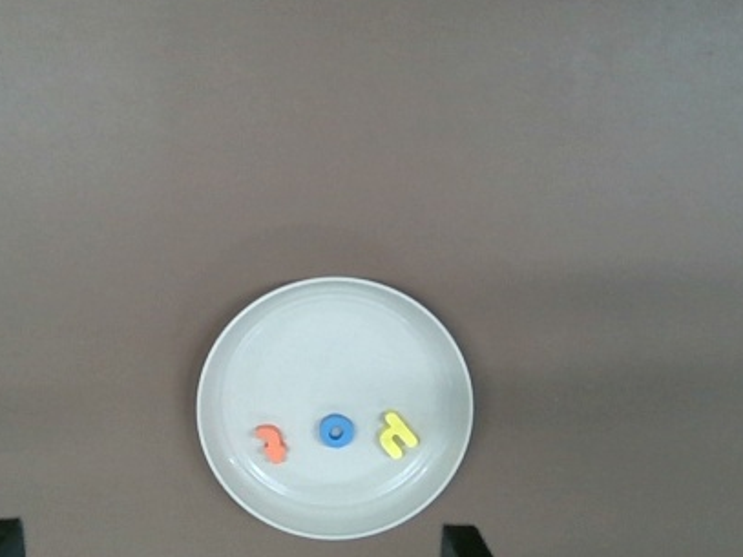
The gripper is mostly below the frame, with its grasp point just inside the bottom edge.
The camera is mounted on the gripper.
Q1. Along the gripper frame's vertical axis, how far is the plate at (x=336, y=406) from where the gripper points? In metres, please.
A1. It's 0.074 m down.

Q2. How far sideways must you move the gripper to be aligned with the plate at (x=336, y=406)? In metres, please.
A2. Around 0.052 m to the right.

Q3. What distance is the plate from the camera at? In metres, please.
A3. Its depth is about 0.527 m.

